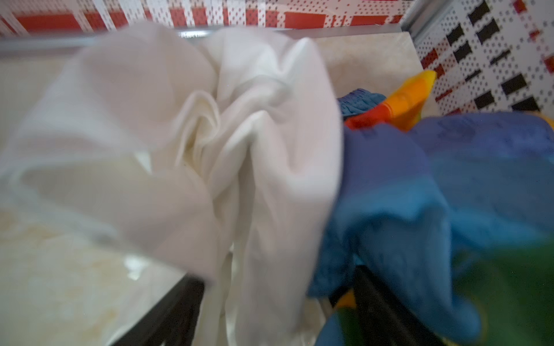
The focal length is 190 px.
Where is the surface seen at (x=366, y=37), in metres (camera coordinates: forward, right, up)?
(0.319, 0.140, 0.201)

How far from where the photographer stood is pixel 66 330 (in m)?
0.180

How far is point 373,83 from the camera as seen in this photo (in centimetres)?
29.8

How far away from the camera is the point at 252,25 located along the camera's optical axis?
304 millimetres

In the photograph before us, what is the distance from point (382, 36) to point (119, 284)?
18.66 inches

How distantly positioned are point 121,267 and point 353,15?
0.453 meters

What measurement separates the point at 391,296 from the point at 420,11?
430 millimetres

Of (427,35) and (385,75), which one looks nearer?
(385,75)

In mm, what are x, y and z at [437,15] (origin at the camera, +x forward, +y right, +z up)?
(316, 256, 235)

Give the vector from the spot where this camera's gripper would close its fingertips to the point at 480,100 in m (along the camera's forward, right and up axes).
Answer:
(0.191, 0.296, 0.144)

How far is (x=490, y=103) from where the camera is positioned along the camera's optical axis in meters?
0.275

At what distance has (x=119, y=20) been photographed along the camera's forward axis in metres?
0.276

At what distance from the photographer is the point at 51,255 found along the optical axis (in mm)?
191

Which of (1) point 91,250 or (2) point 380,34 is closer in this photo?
(1) point 91,250

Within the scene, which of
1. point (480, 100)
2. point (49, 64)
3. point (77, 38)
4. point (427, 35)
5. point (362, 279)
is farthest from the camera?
point (427, 35)

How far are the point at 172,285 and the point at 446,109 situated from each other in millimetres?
461

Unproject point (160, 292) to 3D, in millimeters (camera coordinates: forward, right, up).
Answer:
(185, -114, -111)

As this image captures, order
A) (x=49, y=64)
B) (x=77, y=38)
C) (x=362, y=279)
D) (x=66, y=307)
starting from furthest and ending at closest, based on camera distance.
(x=77, y=38), (x=49, y=64), (x=66, y=307), (x=362, y=279)

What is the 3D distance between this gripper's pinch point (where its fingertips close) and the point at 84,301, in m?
0.220

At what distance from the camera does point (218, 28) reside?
294 mm

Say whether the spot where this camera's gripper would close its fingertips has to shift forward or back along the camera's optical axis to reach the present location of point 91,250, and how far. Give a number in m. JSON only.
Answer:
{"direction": "forward", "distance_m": 0.102}

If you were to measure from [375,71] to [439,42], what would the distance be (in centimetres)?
13.6

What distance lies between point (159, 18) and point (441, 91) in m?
0.465

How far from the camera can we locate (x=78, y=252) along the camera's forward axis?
195 mm

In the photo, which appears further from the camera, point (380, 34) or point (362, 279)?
point (380, 34)

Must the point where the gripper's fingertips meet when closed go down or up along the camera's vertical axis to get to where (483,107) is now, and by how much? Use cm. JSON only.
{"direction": "up", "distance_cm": 13.4}

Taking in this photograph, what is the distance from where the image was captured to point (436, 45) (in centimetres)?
33.4
